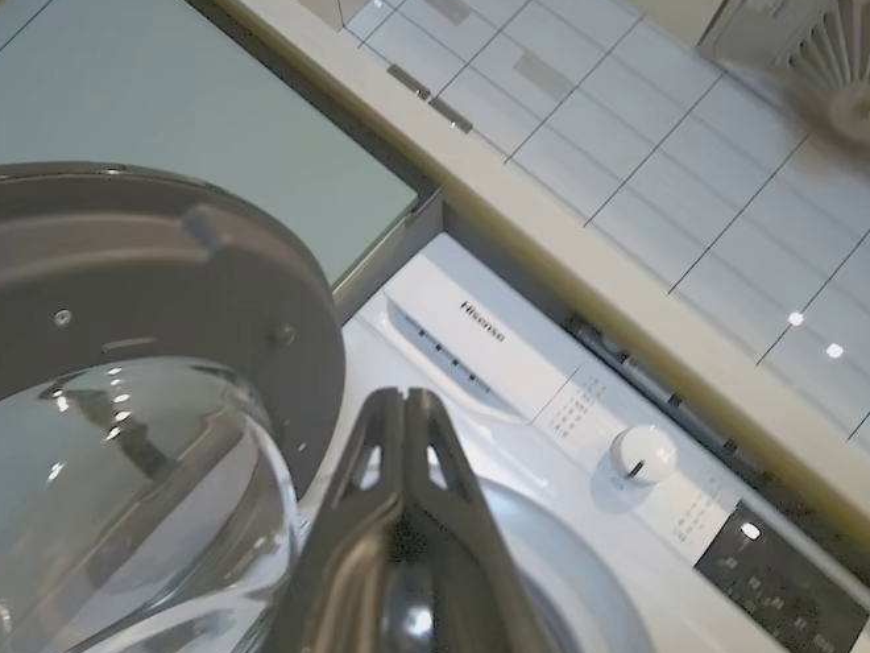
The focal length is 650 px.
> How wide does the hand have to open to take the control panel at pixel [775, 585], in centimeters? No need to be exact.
7 centimeters
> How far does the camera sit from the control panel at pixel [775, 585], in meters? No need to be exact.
0.53 meters
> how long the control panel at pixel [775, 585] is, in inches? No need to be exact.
5 inches
